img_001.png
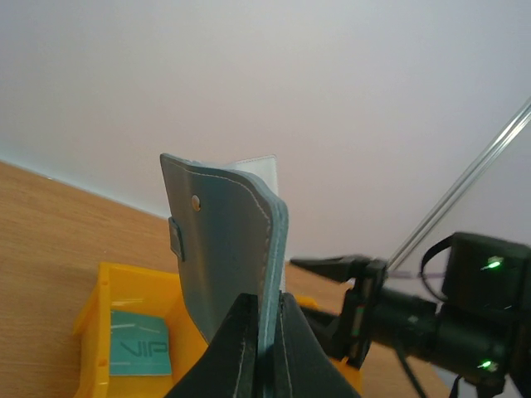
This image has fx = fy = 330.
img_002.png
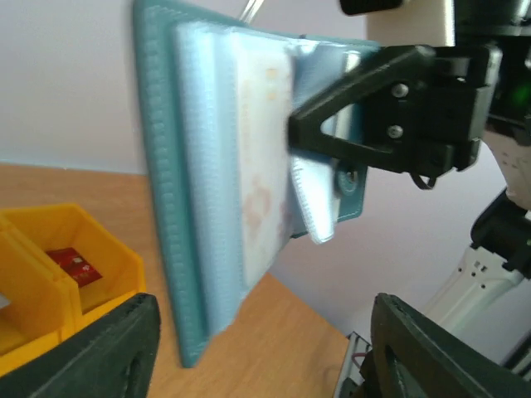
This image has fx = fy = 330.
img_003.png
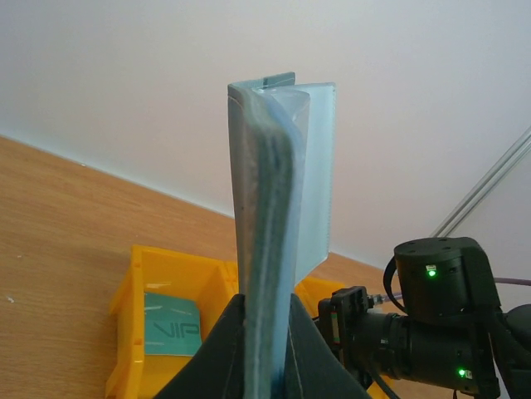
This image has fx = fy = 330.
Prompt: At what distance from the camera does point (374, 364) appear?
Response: 298 millimeters

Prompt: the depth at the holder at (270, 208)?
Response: 70 millimeters

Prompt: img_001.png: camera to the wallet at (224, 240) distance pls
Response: 120 millimeters

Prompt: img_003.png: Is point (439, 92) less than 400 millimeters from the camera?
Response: nope

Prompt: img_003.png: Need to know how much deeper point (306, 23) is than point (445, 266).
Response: 317 millimeters

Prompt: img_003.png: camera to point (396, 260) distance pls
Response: 283 millimeters

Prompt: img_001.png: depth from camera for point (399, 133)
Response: 782 millimeters

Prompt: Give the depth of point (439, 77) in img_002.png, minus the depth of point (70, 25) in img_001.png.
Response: -325 millimeters

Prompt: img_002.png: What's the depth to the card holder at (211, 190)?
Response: 89 millimeters

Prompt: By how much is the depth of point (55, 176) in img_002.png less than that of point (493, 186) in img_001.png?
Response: 207 millimeters

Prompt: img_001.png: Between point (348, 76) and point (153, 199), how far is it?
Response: 476 millimeters

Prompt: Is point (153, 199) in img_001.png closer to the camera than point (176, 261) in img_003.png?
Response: nope

